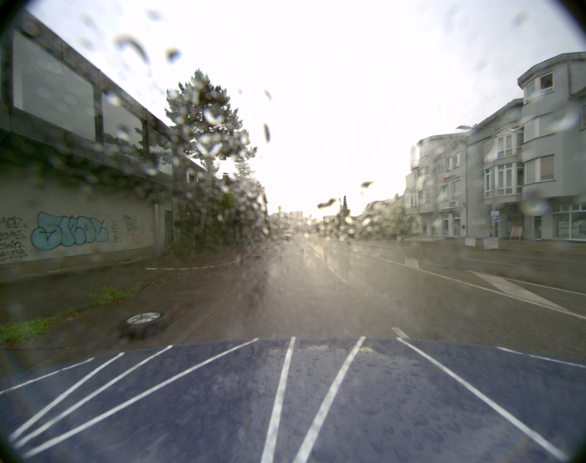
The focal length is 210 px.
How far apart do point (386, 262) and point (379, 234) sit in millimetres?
33433

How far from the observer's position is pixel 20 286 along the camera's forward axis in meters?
5.84

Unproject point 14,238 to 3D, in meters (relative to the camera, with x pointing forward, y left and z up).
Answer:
(6.15, 8.36, -0.14)

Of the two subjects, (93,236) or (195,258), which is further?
(195,258)

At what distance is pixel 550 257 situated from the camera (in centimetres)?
1048

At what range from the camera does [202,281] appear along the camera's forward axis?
726cm

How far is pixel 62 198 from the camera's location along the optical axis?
24.4 ft

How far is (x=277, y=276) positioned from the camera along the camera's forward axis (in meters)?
7.97

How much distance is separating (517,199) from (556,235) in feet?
14.6

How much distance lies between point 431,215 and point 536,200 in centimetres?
1212

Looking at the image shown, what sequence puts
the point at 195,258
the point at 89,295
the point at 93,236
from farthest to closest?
the point at 195,258, the point at 93,236, the point at 89,295

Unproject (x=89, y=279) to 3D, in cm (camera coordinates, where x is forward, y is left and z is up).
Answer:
(678, 675, -151)

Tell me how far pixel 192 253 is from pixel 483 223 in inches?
966

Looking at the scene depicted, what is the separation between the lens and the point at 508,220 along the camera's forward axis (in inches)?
719

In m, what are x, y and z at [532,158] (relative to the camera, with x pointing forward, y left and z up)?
(14.28, -16.57, 5.20)

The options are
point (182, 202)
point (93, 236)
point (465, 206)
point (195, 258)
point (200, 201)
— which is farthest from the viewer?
point (465, 206)

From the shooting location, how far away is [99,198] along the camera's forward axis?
8.92 metres

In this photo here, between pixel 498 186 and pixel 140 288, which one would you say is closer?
pixel 140 288

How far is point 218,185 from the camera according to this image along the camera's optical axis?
54.0 feet

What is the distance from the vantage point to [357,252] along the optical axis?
16219 millimetres

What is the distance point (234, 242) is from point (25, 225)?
15027 millimetres

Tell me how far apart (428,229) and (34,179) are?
109 feet

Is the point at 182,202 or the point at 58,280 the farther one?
the point at 182,202
